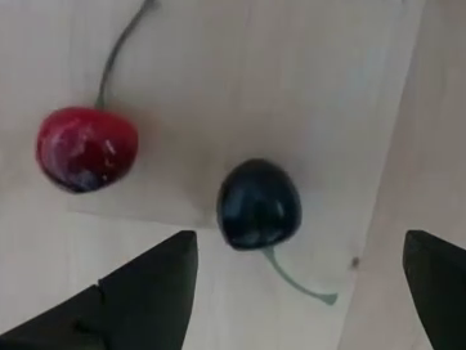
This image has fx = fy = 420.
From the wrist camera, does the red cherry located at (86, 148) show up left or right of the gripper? For the red cherry located at (86, 148), it's left.
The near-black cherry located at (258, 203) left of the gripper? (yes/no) Yes
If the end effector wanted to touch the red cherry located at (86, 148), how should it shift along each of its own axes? Shift 5.6 cm left, 2.7 cm up and 0.5 cm forward.
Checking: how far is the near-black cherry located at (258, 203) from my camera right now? I'd estimate 11.1 cm.
